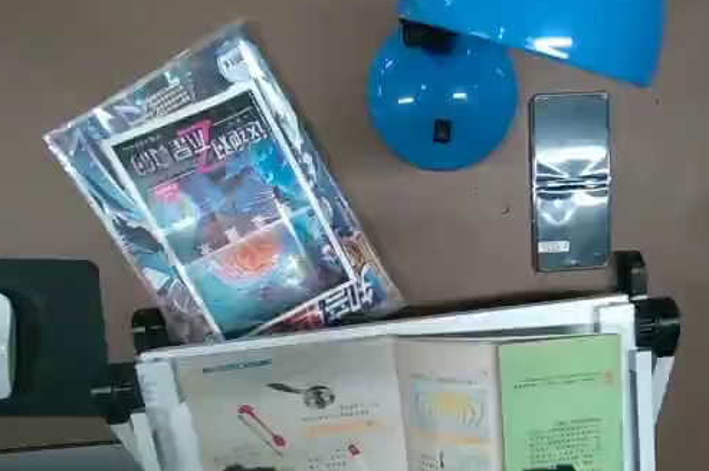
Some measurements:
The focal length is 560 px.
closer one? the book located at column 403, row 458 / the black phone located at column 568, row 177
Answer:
The book
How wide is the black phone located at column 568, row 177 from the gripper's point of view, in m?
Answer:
0.077 m
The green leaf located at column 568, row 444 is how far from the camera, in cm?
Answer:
39.9 cm
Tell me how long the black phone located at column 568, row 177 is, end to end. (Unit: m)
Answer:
0.170 m
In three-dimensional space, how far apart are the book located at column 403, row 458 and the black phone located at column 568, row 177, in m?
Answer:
0.303 m
